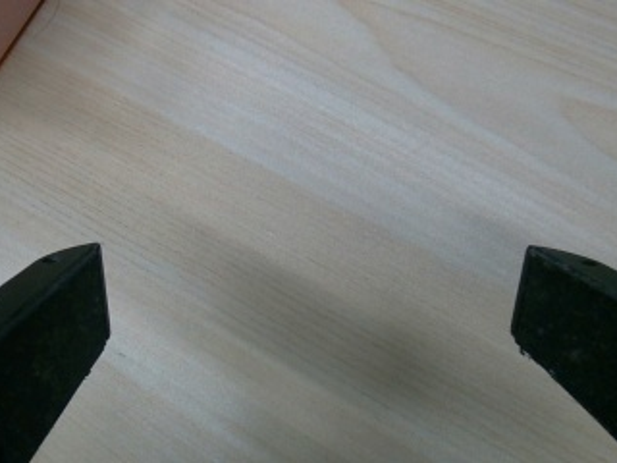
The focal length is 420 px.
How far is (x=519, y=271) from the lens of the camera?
134mm

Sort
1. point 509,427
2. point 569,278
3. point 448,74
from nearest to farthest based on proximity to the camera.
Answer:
1. point 569,278
2. point 509,427
3. point 448,74

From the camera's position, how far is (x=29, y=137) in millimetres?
144

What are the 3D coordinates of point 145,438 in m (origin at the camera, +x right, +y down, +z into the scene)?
(-0.051, 0.064, 0.126)

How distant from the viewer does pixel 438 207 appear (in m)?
0.138

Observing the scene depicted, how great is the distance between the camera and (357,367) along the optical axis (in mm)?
129

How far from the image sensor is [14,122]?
0.146 metres

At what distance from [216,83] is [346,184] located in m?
0.059

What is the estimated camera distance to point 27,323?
0.060m

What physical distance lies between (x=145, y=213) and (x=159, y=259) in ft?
0.055

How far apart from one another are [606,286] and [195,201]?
0.111 m

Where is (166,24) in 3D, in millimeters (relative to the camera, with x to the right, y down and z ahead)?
(-53, -77, 151)

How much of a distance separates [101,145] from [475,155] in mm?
128

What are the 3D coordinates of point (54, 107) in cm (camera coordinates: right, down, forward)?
(-9.4, -4.6, 14.6)

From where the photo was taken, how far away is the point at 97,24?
15.2cm

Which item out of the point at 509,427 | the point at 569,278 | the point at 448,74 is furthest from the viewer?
the point at 448,74

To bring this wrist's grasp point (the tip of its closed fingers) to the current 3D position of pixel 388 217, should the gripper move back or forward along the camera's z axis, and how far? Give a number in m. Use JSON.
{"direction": "forward", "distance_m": 0.025}

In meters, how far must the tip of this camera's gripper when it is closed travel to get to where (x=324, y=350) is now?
0.035

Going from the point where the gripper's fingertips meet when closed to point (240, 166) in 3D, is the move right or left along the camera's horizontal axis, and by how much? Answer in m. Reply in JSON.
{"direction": "left", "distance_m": 0.023}

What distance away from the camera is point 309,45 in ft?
0.488

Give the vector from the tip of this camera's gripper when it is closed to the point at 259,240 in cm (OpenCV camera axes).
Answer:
(-1.5, -0.4, 2.4)

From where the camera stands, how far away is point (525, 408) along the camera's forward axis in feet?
0.415

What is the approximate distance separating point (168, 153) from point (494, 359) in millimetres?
123

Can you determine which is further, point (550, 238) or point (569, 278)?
point (550, 238)

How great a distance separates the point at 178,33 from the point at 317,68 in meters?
0.054

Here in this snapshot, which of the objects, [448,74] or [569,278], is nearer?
[569,278]
